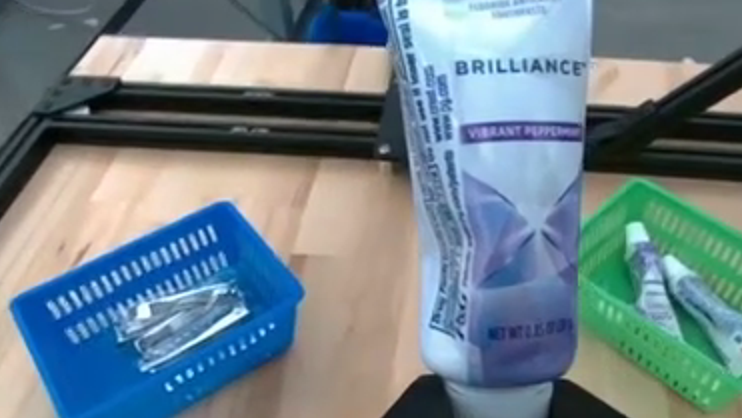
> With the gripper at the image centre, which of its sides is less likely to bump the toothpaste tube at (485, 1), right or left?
left
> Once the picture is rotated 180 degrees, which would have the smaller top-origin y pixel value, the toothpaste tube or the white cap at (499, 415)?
the white cap
